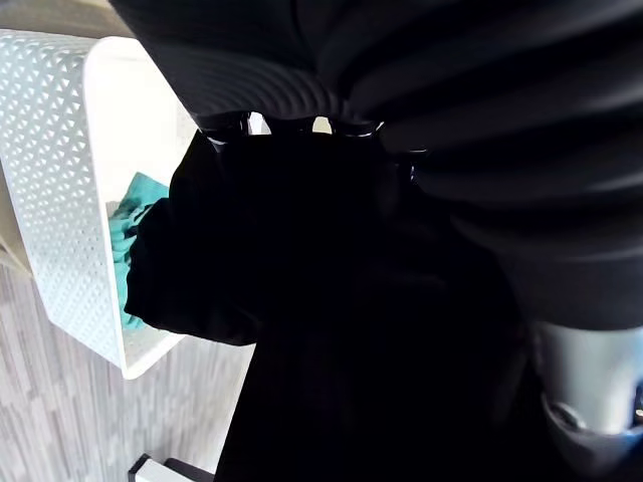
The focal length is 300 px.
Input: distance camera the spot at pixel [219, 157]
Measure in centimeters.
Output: 15 centimeters
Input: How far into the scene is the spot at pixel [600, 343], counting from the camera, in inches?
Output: 3 inches
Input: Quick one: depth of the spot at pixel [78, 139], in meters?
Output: 0.23 meters
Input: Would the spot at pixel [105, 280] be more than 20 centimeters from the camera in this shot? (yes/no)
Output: yes
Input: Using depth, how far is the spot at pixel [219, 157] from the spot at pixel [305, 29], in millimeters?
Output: 93 millimeters
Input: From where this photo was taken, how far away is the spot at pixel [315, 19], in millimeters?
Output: 62 millimeters
